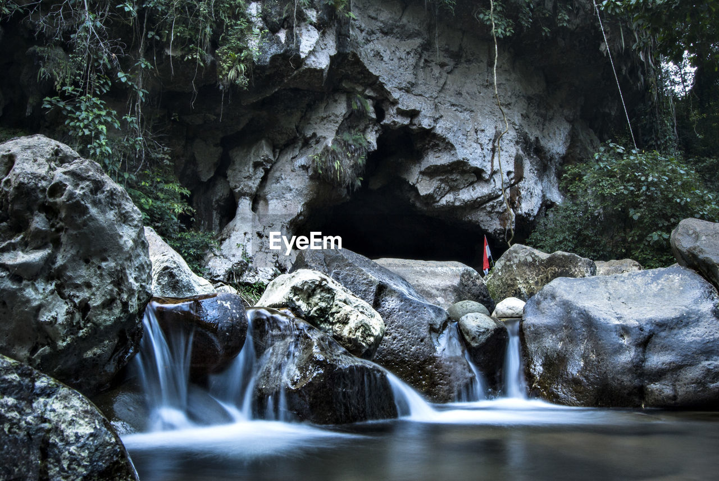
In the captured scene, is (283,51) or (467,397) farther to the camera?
(283,51)

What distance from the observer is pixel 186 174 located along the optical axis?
10375 millimetres

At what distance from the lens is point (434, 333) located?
563 centimetres

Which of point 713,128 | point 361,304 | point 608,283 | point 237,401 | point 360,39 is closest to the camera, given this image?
point 237,401

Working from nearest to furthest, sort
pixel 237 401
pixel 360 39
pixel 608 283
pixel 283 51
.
pixel 237 401
pixel 608 283
pixel 283 51
pixel 360 39

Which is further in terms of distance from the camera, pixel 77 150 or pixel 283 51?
pixel 283 51

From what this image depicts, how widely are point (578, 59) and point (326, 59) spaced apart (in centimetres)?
674

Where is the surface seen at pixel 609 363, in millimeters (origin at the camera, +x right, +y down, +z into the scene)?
(2656, 1315, 5312)

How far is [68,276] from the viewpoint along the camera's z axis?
3.32m

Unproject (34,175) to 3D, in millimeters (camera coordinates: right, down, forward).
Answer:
(-2137, -425, 3283)

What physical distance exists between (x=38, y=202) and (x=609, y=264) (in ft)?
30.5

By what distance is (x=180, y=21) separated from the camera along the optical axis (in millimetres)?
8492

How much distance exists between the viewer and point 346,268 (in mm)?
5887

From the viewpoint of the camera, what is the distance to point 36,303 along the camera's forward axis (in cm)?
313

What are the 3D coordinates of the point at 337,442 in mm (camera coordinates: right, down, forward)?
(-148, 1387, 3424)

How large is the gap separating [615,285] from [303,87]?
6837 mm

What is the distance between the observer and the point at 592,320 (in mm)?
5535

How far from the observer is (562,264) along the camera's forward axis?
8648mm

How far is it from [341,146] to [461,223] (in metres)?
4.00

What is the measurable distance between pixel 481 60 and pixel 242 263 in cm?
752

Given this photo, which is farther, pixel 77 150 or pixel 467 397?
pixel 77 150

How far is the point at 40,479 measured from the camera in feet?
5.37

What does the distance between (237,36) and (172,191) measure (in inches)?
119
